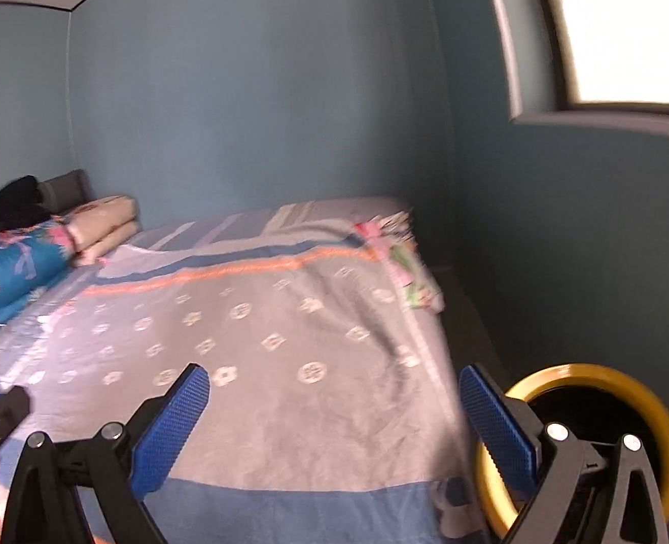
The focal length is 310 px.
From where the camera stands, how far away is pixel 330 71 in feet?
4.707

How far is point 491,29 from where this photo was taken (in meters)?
0.690

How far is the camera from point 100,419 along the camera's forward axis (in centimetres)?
40.5

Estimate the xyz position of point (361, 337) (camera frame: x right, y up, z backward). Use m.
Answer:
(0.050, -0.119, -0.562)

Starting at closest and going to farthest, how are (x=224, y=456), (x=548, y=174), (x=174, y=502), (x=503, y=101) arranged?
(x=174, y=502), (x=224, y=456), (x=548, y=174), (x=503, y=101)

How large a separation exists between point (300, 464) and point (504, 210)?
3.242 feet

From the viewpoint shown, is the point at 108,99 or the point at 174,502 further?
the point at 108,99

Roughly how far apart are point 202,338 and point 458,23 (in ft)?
4.963

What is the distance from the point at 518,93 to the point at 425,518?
40.48 inches

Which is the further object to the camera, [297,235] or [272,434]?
[297,235]

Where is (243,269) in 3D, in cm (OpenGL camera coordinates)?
(-26.0, 0.7, -87.0)

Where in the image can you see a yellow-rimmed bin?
(664, 429)

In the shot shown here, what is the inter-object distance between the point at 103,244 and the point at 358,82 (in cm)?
173.6

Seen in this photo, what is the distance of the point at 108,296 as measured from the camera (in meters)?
0.828

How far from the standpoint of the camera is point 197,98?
5.064 feet

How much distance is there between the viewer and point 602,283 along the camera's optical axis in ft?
1.451

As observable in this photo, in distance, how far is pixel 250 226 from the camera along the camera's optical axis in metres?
1.482

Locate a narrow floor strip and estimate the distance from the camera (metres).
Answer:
(466,302), 1.463 metres

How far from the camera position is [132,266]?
1007 millimetres
